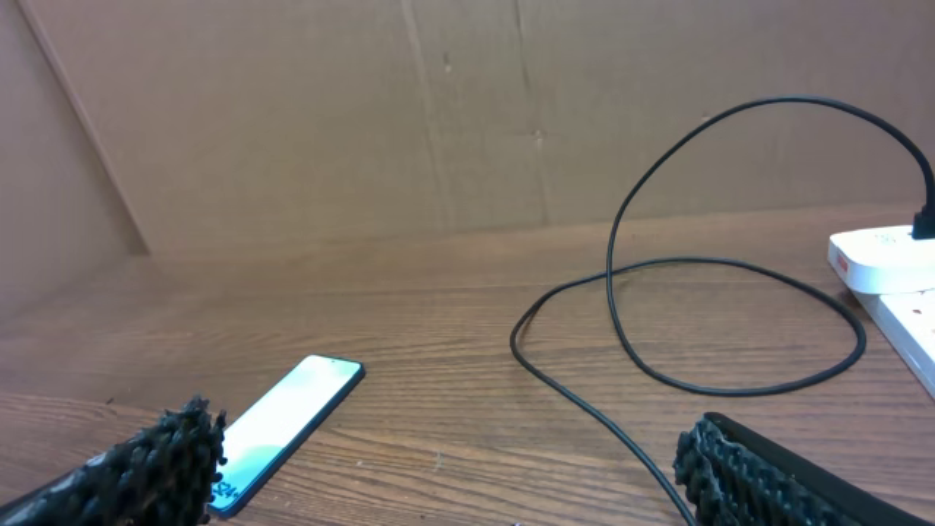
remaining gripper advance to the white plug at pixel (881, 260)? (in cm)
23.5 cm

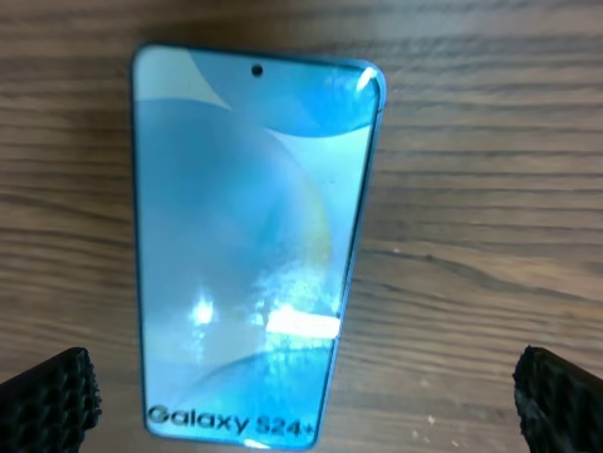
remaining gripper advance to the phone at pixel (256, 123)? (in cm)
5.3 cm

